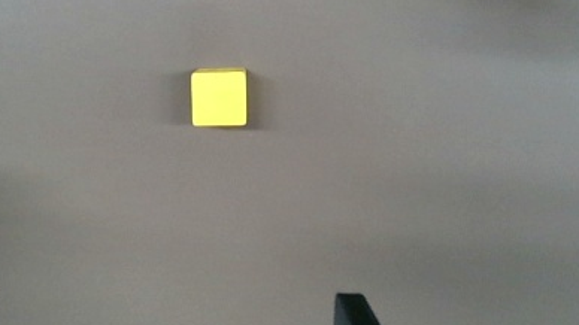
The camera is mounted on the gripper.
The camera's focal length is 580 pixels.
Operator: Determine the physical width of the yellow block at (220, 88).
[A] 5.1 centimeters
[B] 23.3 centimeters
[C] 2.4 centimeters
[D] 10.9 centimeters
Robot: A
Operator: distance from camera to the yellow block at (220, 88)?
[A] 53.1 centimeters
[B] 92.9 centimeters
Robot: A
